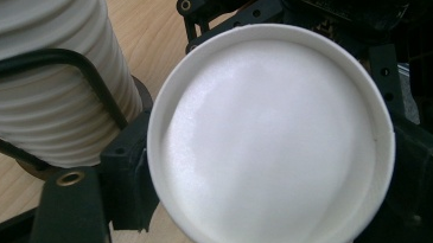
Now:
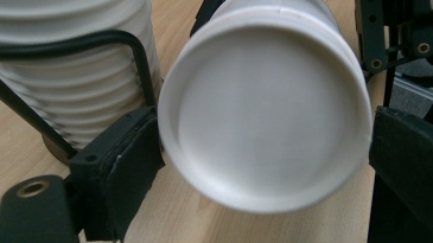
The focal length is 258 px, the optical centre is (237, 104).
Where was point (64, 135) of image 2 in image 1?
[27, 150]
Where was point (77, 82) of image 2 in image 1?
[21, 103]
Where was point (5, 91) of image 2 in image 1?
out of view
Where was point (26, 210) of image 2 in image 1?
on the gripper
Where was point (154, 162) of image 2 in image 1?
on the gripper
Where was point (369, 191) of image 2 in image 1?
hidden
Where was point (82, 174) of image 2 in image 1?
on the gripper
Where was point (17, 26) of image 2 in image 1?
out of view
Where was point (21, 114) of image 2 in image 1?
out of view
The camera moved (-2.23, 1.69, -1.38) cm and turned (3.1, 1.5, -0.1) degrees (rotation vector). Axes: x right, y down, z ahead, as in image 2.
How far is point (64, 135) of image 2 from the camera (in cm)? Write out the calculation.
Match in image 1: (27, 150)
Lens distortion: small
Without the rotation = (27, 150) rotated by (-3.1, -1.5, 0.1) degrees = (13, 165)
Parallax in x = 13 - 64 = -51 px
Pixels from centre = 13 - 237 = -224 px
Depth = (focal length * move right - pixels from centre * move ahead) / parallax = (258 * (-2.23) - (-224) * (-1.38)) / (-51) = (-575.34 - 309.12) / (-51) = -884.46 / (-51) = 17.3 cm
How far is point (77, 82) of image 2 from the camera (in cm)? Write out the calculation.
Match in image 1: (21, 103)
Lens distortion: small
Without the rotation = (21, 103) rotated by (-3.1, -1.5, 0.1) degrees = (9, 117)
Parallax in x = 9 - 77 = -68 px
Pixels from centre = 9 - 237 = -228 px
Depth = (focal length * move right - pixels from centre * move ahead) / parallax = (258 * (-2.23) - (-228) * (-1.38)) / (-68) = (-575.34 - 314.64) / (-68) = -889.98 / (-68) = 13.1 cm
